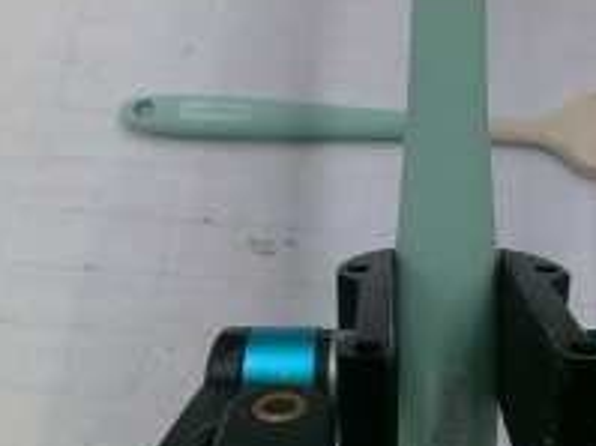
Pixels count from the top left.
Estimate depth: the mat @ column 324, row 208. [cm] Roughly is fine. about 22 centimetres
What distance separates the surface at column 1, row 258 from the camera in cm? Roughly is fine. about 22 centimetres
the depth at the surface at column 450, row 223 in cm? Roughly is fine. about 10 centimetres
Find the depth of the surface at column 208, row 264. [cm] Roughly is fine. about 22 centimetres
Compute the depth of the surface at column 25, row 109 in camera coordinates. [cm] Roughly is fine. about 25 centimetres
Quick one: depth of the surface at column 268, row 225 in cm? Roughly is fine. about 22 centimetres
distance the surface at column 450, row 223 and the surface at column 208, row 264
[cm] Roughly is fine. about 13 centimetres
